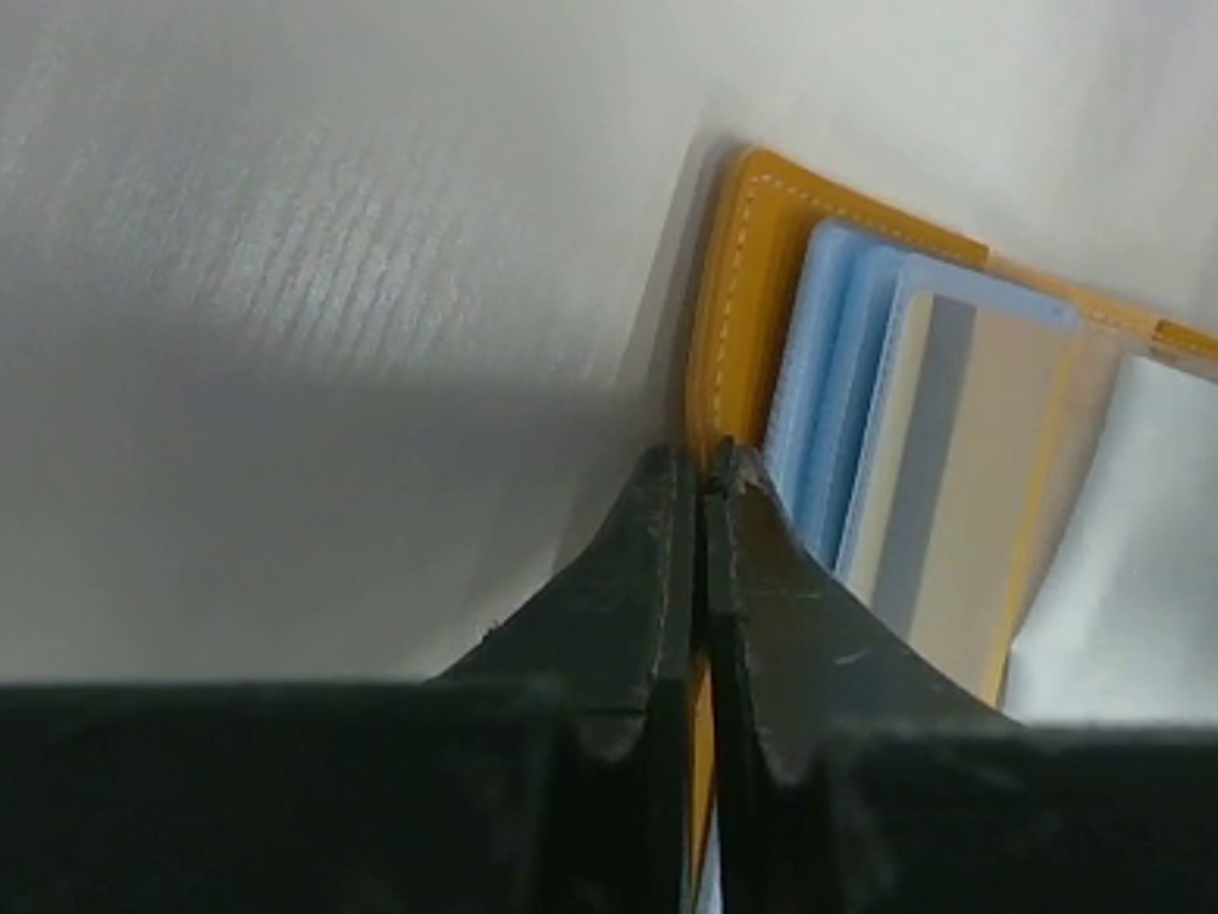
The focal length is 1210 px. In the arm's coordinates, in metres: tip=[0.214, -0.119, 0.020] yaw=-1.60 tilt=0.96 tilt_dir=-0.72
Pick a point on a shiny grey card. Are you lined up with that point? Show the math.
Shiny grey card: pixel (1172, 615)
Where the gripper would land if lowered straight down: (654, 453)
Error right in the picture ~ 0.118 m
Error up in the picture ~ -0.055 m
Picture right, in the arm's axes = (cos(yaw), sin(yaw)) = (cos(-1.60), sin(-1.60)) = (-0.029, -1.000)
Picture up, in the arm's axes = (-sin(yaw), cos(yaw)) = (1.000, -0.029)
Move = error right * picture right + error up * picture up = 0.118 * (-0.029, -1.000) + (-0.055) * (1.000, -0.029) = (-0.058, -0.116) m
New position = tip + move = (0.214, -0.119) + (-0.058, -0.116) = (0.156, -0.235) m
Distance to move = sqrt((-0.058)**2 + (-0.116)**2) = 0.130 m
Lined up (within 0.02 m)? 0.130 >= 0.02, so no
